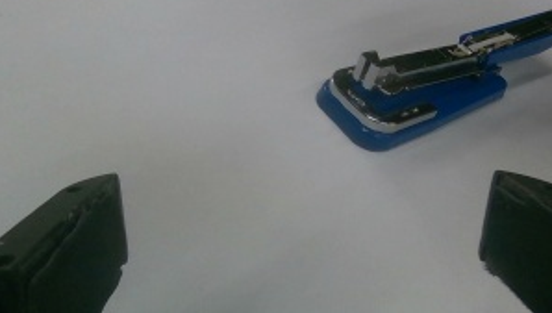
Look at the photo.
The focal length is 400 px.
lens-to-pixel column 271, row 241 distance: 17.3 centimetres
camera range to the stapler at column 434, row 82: 23.8 centimetres
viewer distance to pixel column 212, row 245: 16.8 centimetres
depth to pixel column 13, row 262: 6.1 centimetres
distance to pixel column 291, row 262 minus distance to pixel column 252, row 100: -6.9 centimetres
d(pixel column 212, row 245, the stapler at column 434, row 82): 16.0 centimetres
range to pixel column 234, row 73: 25.4 centimetres
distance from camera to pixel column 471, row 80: 26.6 centimetres
